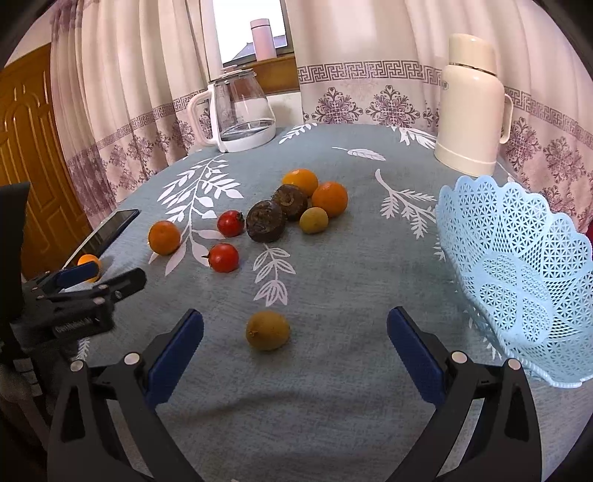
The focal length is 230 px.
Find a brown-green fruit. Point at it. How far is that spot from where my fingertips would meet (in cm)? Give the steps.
Where the fingertips would meet: at (296, 307), depth ~ 12.9 cm
Brown-green fruit: at (268, 328), depth ~ 13.4 cm
Ahead = object depth - fingertip depth = 13.4 - 12.9 = 0.5 cm
Right of the fingertips ~ -1.7 cm
Down from the fingertips ~ 1.5 cm
Total distance = sqrt(ahead**2 + right**2 + down**2) = sqrt(0.5**2 + (-1.7)**2 + 1.5**2) = 2.3 cm
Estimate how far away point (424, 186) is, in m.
0.260
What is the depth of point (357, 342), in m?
0.136
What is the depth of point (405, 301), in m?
0.151
